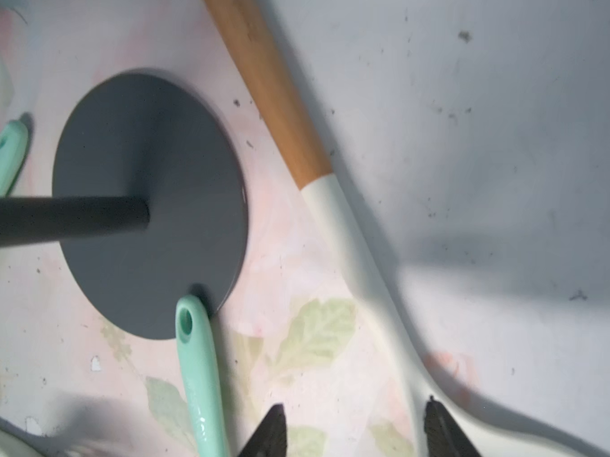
(1) Determine whether the gripper is lined up with the handle located at (196, 350) to a tolerance of 43 mm.
Solution: Nope.
(2) How far forward of the tool tip is the handle located at (196, 350), along the tool axis? [millimetres] A rough figure will do.
Solution: 57 mm.
